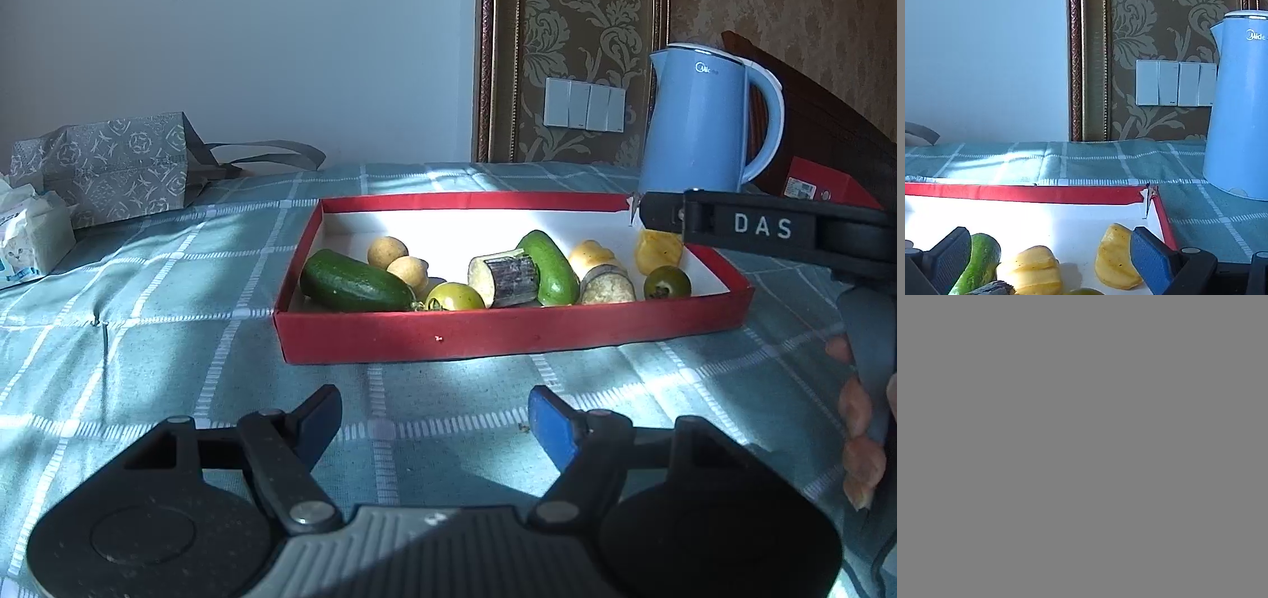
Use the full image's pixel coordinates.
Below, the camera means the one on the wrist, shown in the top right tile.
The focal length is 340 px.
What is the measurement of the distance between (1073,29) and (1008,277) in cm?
49.4

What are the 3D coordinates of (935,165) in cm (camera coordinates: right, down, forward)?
(-22.9, 2.8, 48.5)

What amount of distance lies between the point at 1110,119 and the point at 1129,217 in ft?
1.17

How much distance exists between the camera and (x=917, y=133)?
22.43 inches

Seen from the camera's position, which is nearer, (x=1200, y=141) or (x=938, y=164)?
(x=938, y=164)

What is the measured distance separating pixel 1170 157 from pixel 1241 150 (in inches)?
5.48

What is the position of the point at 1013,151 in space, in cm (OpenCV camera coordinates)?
(-12.0, 0.6, 55.3)

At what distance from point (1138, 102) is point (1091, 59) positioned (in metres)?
0.12

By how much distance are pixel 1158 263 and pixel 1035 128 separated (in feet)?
2.02

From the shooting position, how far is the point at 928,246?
0.28 m

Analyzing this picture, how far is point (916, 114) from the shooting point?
69.7 centimetres

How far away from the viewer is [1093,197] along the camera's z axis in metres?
0.34

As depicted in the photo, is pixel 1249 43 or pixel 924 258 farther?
pixel 1249 43

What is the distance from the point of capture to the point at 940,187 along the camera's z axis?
342 mm

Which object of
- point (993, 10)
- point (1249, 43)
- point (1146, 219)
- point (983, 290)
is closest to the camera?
point (983, 290)

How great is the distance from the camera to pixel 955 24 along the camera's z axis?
25.53 inches

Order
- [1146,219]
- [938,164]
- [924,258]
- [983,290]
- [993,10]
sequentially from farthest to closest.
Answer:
[993,10] → [938,164] → [1146,219] → [983,290] → [924,258]

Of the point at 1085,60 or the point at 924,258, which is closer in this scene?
the point at 924,258

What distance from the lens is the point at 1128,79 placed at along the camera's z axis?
2.148ft

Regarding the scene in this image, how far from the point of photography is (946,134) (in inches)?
27.94

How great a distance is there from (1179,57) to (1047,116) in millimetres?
294

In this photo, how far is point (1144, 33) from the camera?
634mm

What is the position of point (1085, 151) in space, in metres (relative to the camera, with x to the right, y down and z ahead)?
(-0.002, 0.006, 0.569)
